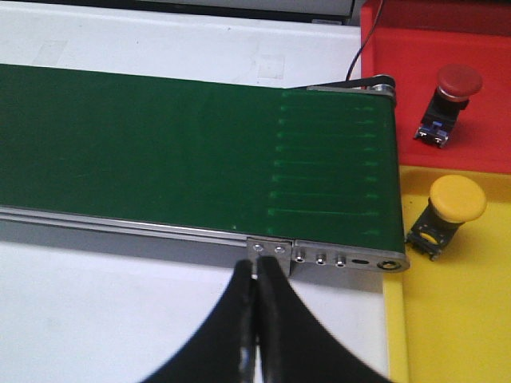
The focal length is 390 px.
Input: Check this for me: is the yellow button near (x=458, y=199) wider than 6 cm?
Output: no
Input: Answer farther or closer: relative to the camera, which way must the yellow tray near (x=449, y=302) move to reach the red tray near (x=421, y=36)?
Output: farther
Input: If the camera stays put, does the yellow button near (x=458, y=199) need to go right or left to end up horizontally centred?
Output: left
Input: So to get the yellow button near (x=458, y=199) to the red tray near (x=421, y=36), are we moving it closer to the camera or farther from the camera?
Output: farther
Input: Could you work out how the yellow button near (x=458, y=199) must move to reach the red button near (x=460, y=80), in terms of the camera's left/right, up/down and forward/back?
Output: right: 3.4 cm, up: 10.2 cm, forward: 6.3 cm
